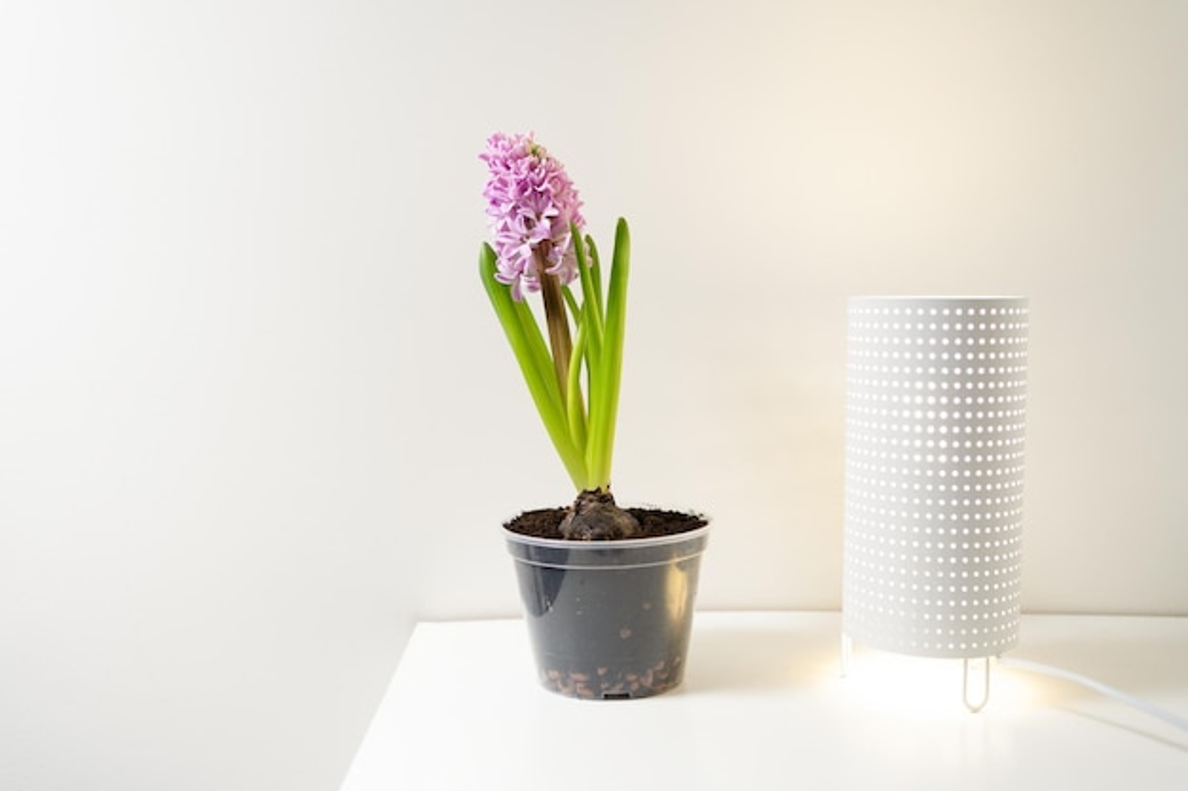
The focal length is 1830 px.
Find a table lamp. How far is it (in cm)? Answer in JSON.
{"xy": [934, 478], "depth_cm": 103.1}
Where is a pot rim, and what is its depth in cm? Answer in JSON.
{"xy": [606, 543], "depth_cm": 104.0}
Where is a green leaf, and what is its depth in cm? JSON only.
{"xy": [610, 365], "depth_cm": 107.6}
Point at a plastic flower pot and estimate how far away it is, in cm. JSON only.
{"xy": [610, 611], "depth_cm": 104.8}
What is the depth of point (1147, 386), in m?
1.222
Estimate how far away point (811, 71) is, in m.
1.202
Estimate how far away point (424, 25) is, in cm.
119.7
